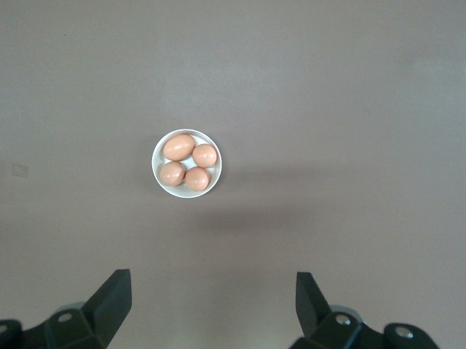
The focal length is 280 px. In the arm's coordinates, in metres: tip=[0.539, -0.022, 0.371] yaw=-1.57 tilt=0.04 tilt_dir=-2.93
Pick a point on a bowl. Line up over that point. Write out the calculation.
Bowl: pixel (180, 190)
Spot straight below the gripper: (225, 176)
Gap right in the image ≈ -0.079 m
Gap up in the image ≈ -0.019 m
Image right, in the arm's axes = (cos(yaw), sin(yaw)) = (cos(-1.57), sin(-1.57)) = (0.001, -1.000)
Image up, in the arm's axes = (-sin(yaw), cos(yaw)) = (1.000, 0.001)
Move = gap right × image right + gap up × image up = -0.079 × (0.001, -1.000) + (-0.019) × (1.000, 0.001) = (-0.019, 0.079) m
Goal = tip + move = (0.539, -0.022) + (-0.019, 0.079) = (0.520, 0.057) m
Distance to move = √((-0.019)² + 0.079²) = 0.081 m
Lined up before moving (within 0.02 m)? 0.081 ≥ 0.02, so no
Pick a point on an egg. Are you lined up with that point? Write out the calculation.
Egg: pixel (178, 147)
Spot straight below the gripper: (225, 176)
Gap right in the image ≈ -0.078 m
Gap up in the image ≈ 0.058 m
Image right, in the arm's axes = (cos(yaw), sin(yaw)) = (cos(-1.57), sin(-1.57)) = (0.001, -1.000)
Image up, in the arm's axes = (-sin(yaw), cos(yaw)) = (1.000, 0.001)
Move = gap right × image right + gap up × image up = -0.078 × (0.001, -1.000) + 0.058 × (1.000, 0.001) = (0.058, 0.078) m
Goal = tip + move = (0.539, -0.022) + (0.058, 0.078) = (0.597, 0.056) m
Distance to move = √(0.058² + 0.078²) = 0.097 m
Lined up (within 0.02 m)? 0.097 ≥ 0.02, so no
